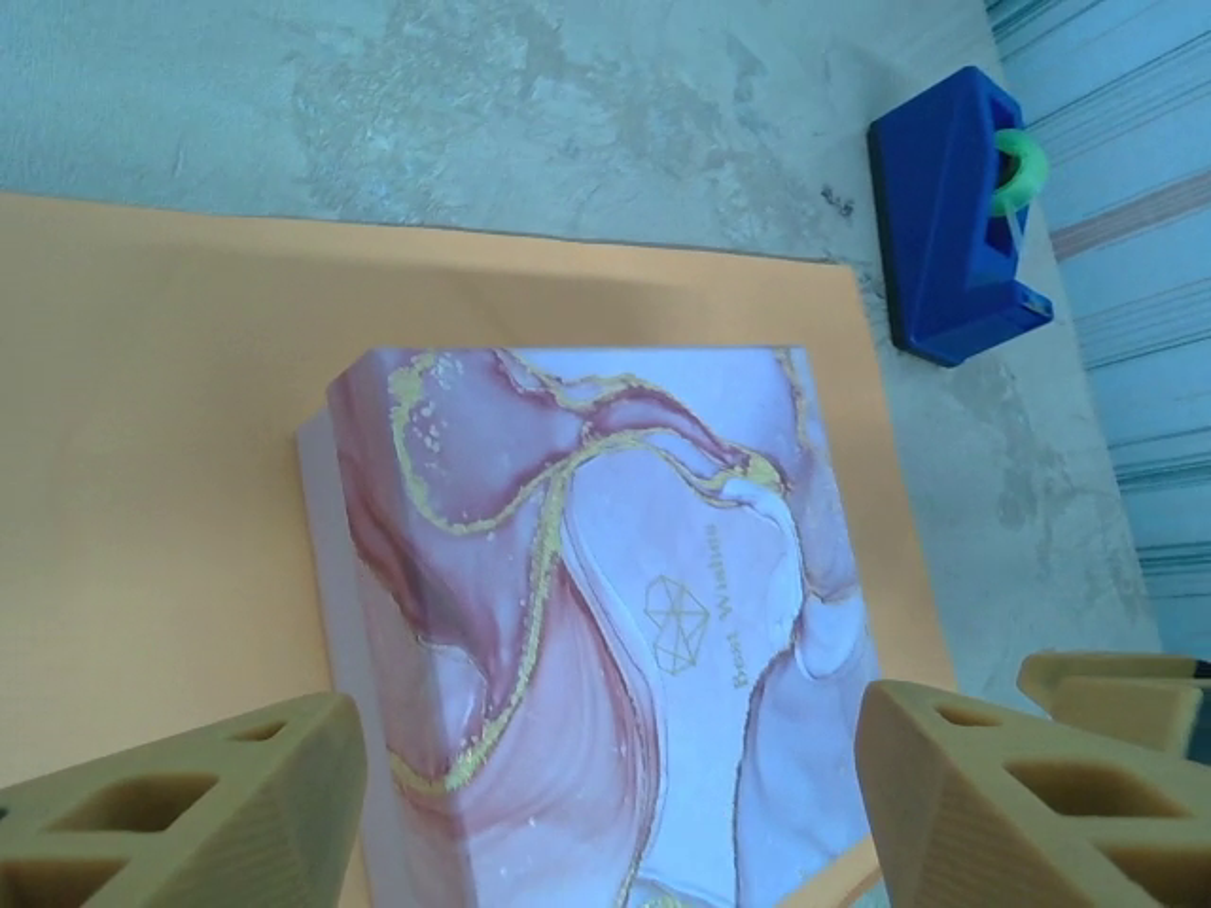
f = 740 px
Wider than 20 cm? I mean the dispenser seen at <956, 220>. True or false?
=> False.
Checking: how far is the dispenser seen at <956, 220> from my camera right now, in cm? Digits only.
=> 40.1
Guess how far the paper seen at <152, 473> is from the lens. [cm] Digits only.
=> 18.4
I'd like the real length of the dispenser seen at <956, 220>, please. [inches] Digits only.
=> 6.2
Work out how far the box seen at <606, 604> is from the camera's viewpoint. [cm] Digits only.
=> 17.5
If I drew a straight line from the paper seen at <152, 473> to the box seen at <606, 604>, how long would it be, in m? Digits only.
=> 0.118
